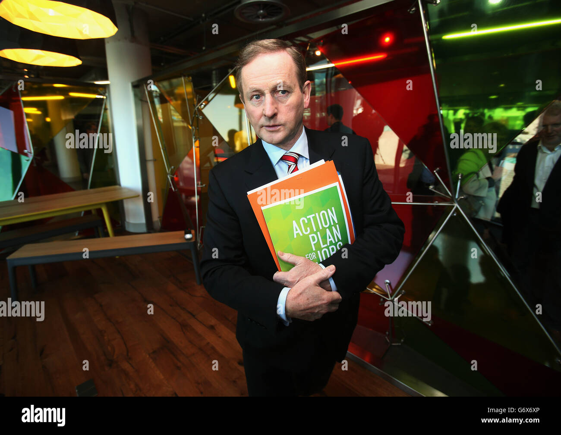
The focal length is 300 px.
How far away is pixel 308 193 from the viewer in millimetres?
969

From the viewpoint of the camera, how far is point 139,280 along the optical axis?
149 inches

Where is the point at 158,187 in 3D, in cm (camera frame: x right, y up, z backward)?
(-229, 56, -554)

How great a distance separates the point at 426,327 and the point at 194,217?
11.3 feet

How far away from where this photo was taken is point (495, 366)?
192 centimetres

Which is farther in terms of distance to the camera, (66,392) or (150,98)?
(150,98)

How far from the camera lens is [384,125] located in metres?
2.25

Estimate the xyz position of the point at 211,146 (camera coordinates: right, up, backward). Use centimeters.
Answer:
(-93, 95, -397)

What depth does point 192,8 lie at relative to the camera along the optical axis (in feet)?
16.0

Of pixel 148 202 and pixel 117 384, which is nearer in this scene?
pixel 117 384

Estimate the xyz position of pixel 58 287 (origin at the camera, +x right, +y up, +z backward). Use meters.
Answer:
(-2.78, -0.87, -3.70)

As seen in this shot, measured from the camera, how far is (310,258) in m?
1.01

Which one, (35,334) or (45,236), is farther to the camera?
(45,236)

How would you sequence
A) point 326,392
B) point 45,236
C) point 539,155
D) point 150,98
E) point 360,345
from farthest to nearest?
point 150,98 → point 45,236 → point 360,345 → point 326,392 → point 539,155

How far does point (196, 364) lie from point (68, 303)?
1.97 m

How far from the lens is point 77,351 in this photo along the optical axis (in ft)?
8.26

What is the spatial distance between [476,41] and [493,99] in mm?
346

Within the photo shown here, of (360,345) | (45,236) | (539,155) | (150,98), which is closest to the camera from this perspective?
(539,155)

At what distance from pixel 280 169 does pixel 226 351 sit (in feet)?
6.40

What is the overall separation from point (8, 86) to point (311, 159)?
19.7ft

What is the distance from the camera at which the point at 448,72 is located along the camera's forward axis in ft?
5.92

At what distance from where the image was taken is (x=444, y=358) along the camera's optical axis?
6.95 ft

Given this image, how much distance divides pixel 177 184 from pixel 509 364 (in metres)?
4.48
